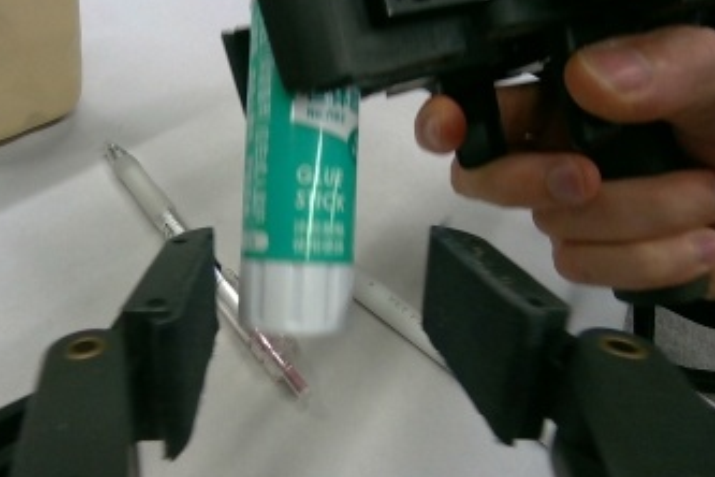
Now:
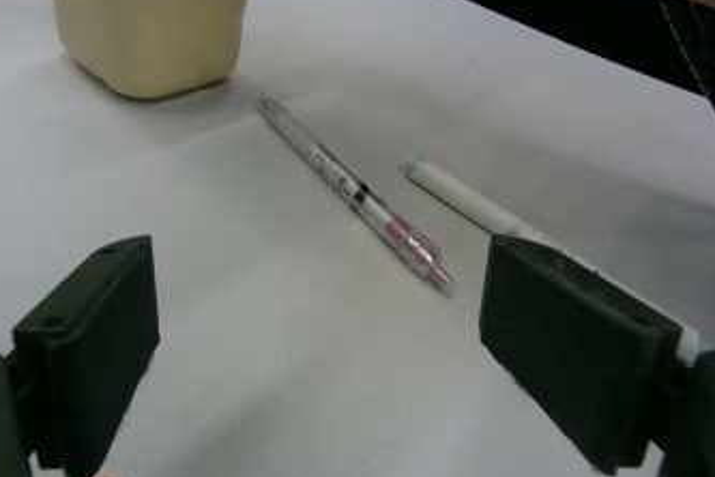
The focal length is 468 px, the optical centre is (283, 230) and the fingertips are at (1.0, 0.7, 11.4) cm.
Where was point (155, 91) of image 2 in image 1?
out of view
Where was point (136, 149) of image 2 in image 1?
out of view
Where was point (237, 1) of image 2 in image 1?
[66, 27]
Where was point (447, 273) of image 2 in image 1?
[302, 379]
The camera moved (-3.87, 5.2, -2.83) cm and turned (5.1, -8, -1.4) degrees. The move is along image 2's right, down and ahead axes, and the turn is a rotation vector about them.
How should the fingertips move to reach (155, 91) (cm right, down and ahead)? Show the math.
Match in image 1: out of view, so can't triangulate
Depth ≈ 24.2 cm
Right of the camera = (x - centre x) × depth / focal length = (155 - 283) × 24.2 / 468 = -6.6 cm
Down from the camera = (y - centre y) × depth / focal length = (91 - 230) × 24.2 / 468 = -7.2 cm
Offset = (right, down, depth) - fingertips = (-6.6, -7.2, 24.2) - (1.0, 0.7, 11.4) = (-7.6, -7.9, 12.8) cm
Between the fingers? no
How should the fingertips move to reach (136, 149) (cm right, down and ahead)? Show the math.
Match in image 1: out of view, so can't triangulate
Depth ≈ 22.3 cm
Right of the camera = (x - centre x) × depth / focal length = (136 - 283) × 22.3 / 468 = -7.0 cm
Down from the camera = (y - centre y) × depth / focal length = (149 - 230) × 22.3 / 468 = -3.9 cm
Offset = (right, down, depth) - fingertips = (-7.0, -3.9, 22.3) - (1.0, 0.7, 11.4) = (-8.0, -4.6, 10.9) cm
Between the fingers? no
